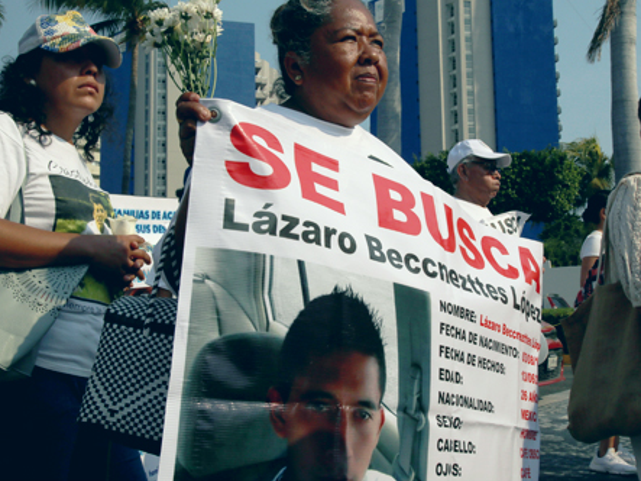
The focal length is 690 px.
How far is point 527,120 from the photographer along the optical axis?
6306cm

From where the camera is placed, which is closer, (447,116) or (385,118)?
(385,118)

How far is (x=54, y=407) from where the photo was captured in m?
1.85

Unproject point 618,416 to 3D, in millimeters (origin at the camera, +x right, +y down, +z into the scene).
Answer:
(988, 583, 2237)

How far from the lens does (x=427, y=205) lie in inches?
78.8

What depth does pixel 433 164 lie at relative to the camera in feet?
137

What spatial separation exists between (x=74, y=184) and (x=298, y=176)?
76cm

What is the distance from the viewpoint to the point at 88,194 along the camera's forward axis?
83.9 inches

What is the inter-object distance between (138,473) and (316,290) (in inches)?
33.4

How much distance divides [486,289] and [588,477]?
2.68m

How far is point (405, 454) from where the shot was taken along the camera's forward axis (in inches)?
68.8

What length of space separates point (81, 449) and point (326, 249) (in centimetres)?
84

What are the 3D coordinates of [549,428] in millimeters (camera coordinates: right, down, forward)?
(1881, 1542, 5581)

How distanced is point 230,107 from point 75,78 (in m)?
0.75

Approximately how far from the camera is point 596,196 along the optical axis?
518cm

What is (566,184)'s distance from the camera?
39.2 meters

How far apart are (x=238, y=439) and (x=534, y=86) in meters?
66.9

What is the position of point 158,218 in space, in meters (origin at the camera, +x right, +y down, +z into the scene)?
(-1.85, -0.26, 7.98)

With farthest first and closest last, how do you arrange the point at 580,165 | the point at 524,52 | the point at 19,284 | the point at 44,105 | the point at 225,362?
the point at 524,52, the point at 580,165, the point at 44,105, the point at 19,284, the point at 225,362

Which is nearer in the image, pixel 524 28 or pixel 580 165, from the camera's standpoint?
pixel 580 165

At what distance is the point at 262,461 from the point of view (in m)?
1.51

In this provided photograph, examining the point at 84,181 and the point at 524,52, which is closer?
the point at 84,181

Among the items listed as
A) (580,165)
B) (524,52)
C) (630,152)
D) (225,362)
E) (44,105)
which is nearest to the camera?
(225,362)
